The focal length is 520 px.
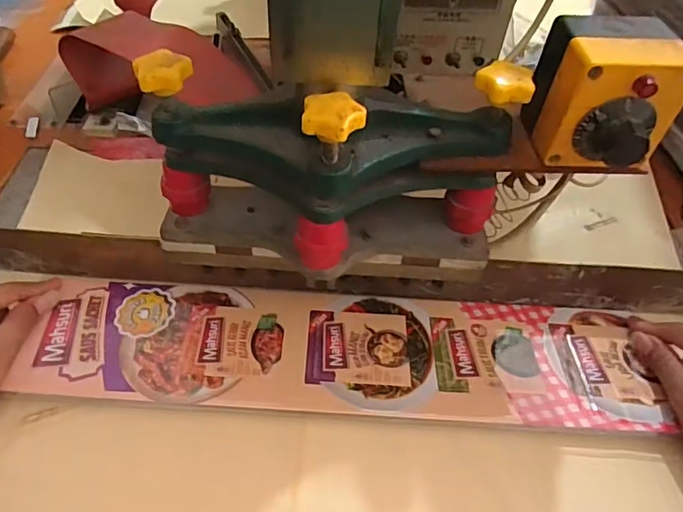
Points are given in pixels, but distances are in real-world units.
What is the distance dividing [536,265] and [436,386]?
142 mm

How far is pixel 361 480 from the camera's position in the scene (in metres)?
0.386

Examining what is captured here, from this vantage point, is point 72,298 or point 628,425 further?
point 72,298

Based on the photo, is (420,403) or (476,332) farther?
(476,332)

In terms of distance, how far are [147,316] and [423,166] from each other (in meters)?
0.279

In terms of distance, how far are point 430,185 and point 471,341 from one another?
158mm

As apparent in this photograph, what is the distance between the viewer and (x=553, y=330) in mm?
484

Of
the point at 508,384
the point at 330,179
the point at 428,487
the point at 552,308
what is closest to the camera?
the point at 330,179

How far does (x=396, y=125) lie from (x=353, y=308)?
19.0cm

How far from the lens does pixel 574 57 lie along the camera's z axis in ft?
1.076

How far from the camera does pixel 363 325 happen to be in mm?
473

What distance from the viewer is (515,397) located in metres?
0.432

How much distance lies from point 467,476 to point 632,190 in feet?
1.210

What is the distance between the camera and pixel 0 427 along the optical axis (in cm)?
39.0

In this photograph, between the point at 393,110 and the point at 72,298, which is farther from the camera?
the point at 72,298

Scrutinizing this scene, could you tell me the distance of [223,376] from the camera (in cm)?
42.7

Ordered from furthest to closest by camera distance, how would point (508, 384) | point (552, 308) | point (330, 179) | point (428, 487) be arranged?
point (552, 308)
point (508, 384)
point (428, 487)
point (330, 179)

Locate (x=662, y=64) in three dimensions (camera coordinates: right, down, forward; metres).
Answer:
(0.187, -0.112, 0.317)

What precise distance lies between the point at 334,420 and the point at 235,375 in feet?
0.293

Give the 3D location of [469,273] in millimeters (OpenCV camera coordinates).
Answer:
(103, 14, 427)

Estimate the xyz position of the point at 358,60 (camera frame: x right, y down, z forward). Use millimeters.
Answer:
(10, -114, 304)

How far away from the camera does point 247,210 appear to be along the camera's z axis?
0.429 m

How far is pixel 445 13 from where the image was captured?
561mm
